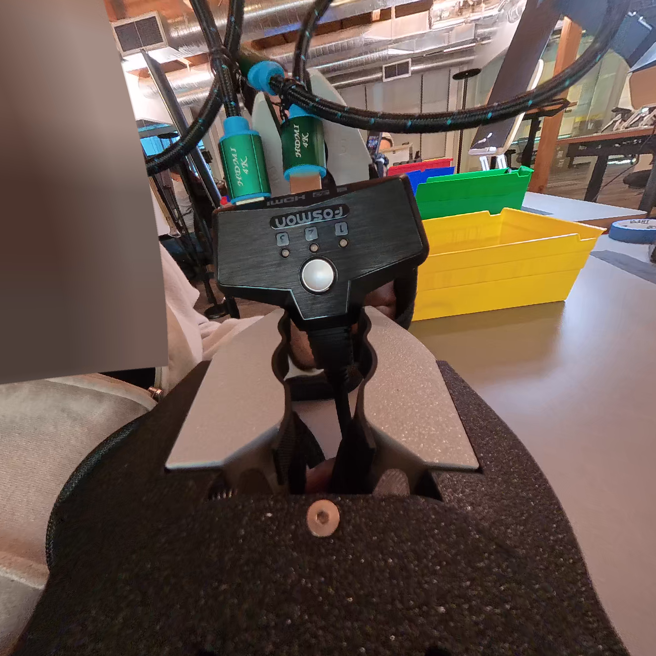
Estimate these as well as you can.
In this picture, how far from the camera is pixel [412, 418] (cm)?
7.4 centimeters.
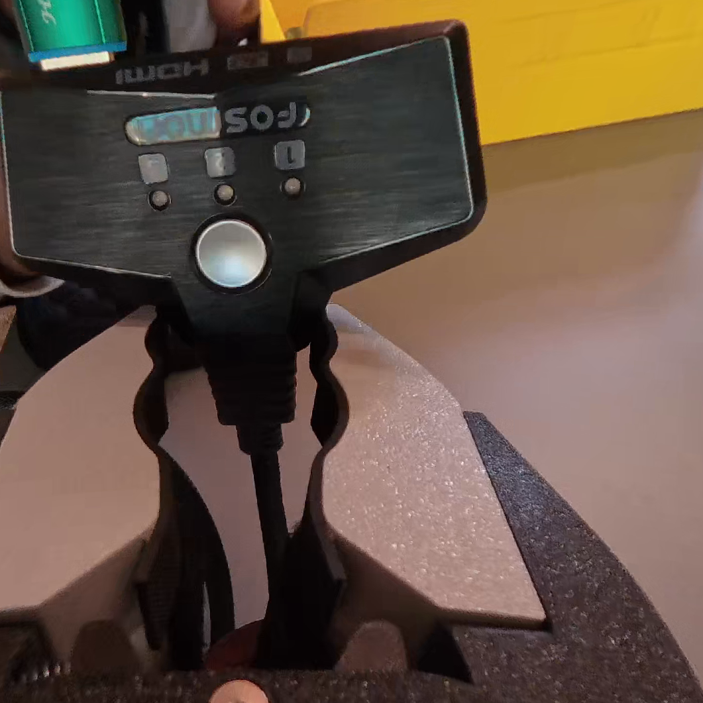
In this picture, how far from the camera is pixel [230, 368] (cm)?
11.6 centimeters.
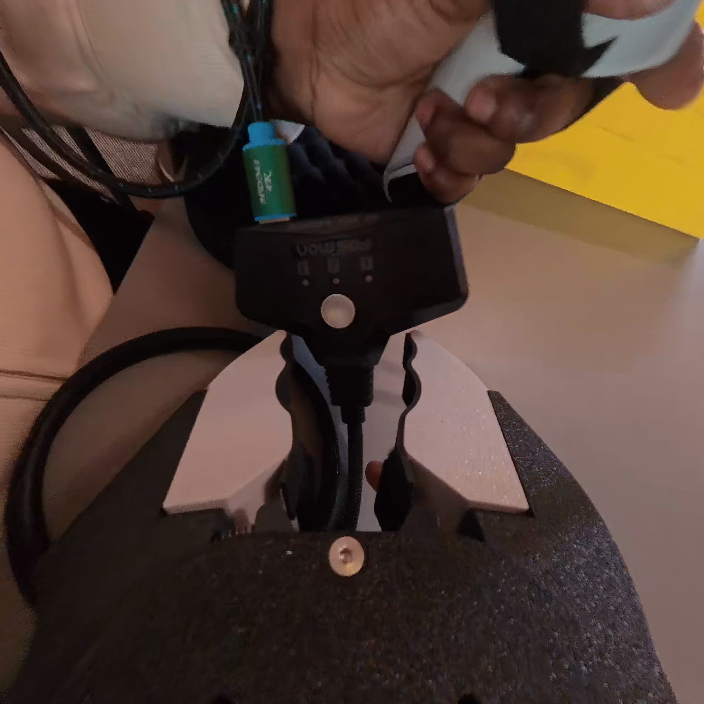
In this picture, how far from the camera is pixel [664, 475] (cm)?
21.3 centimeters.
